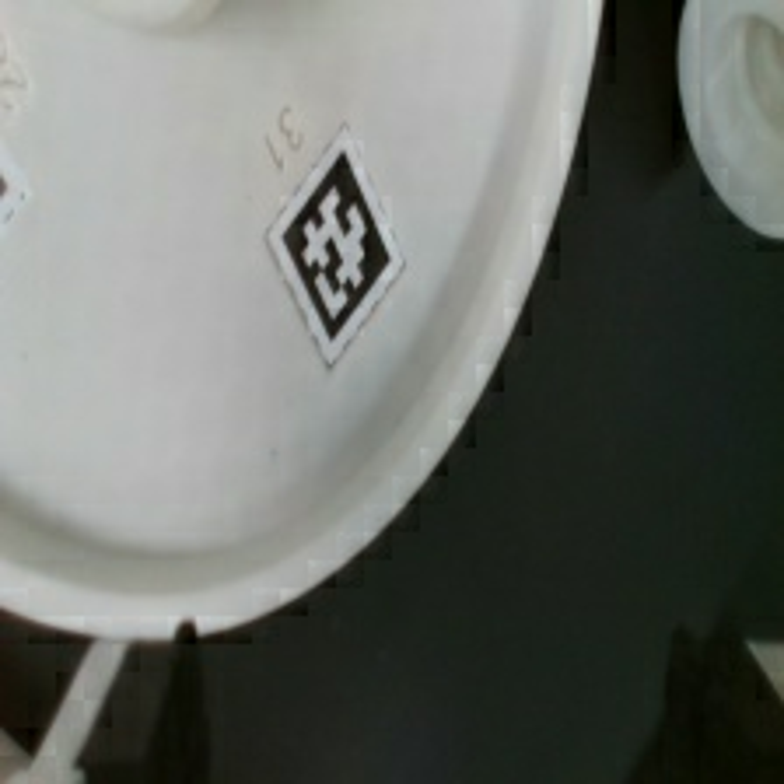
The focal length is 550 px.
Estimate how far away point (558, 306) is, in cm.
15.6
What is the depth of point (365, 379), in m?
0.149
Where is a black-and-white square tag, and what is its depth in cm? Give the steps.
Location: (334, 243)
Edge pixels: (285, 269), (388, 225)
Size in pixels = √((388 − 285)² + (269 − 225)²) = 112 px
Physical size ≈ 2.7 cm
Distance from the camera = focal length × physical size ÷ size in pixels = 550 × 2.7 ÷ 112 = 13.3 cm
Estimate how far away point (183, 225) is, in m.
0.133
